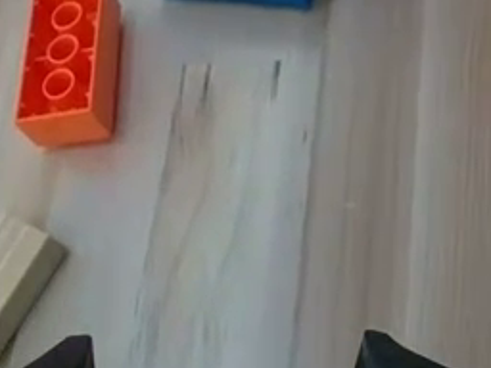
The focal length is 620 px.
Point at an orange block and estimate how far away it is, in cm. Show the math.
Position in the image: (70, 68)
Endpoints: (24, 58), (118, 64)
Span in the image = √((118 - 24)² + (64 - 58)²) = 94 px
Actual span ≈ 3.7 cm
Distance = focal length · actual span / span in the image = 620 · 3.7 / 94 = 24.4 cm
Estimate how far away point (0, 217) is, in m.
0.227
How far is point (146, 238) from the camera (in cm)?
22.3
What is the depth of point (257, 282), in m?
0.205
